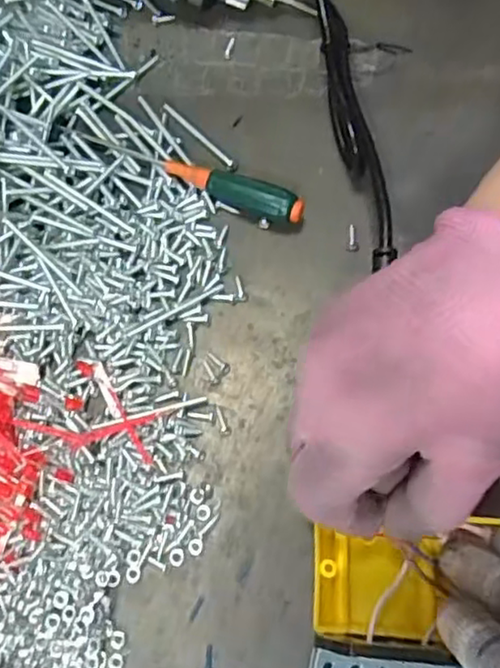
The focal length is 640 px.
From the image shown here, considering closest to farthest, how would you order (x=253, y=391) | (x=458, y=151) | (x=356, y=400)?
(x=356, y=400) → (x=253, y=391) → (x=458, y=151)

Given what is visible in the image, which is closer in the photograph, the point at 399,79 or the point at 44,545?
the point at 44,545

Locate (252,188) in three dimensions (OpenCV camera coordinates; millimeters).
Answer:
(-1, -73, 327)

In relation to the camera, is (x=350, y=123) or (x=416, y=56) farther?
(x=416, y=56)

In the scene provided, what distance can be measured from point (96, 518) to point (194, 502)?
45 millimetres

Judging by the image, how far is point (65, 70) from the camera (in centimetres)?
36.5

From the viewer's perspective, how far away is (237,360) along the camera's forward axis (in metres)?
0.320

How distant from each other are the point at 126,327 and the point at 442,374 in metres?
0.164

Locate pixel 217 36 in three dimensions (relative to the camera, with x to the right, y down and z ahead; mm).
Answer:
(-21, -175, 379)

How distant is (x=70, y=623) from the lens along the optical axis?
277 millimetres

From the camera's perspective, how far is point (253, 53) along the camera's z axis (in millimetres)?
373

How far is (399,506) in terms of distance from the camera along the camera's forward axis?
249 mm

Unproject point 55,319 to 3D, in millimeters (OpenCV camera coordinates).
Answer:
(-100, -7, 318)

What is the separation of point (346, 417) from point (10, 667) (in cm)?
19.0

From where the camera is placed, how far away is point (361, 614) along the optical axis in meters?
0.278

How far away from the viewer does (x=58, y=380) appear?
0.312 metres

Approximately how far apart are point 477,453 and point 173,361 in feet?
0.493

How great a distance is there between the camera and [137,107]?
36.3cm

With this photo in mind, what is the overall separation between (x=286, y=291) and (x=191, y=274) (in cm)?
4.9

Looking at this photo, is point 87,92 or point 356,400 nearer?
point 356,400

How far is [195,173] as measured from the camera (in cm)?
33.6

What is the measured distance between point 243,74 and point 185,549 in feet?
0.846

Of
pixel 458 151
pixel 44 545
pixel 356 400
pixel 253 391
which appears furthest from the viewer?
pixel 458 151
